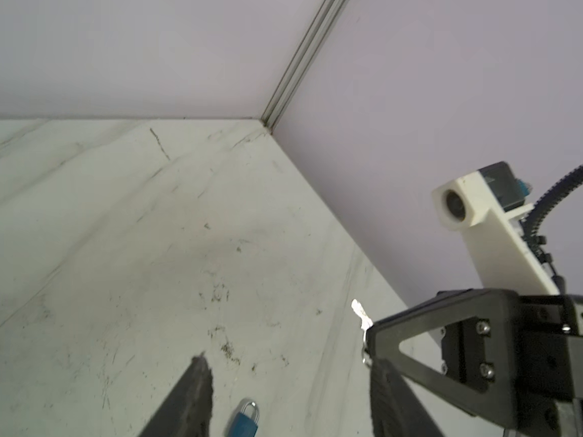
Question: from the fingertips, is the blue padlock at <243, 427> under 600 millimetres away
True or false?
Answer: true

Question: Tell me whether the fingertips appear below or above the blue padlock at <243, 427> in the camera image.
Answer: above

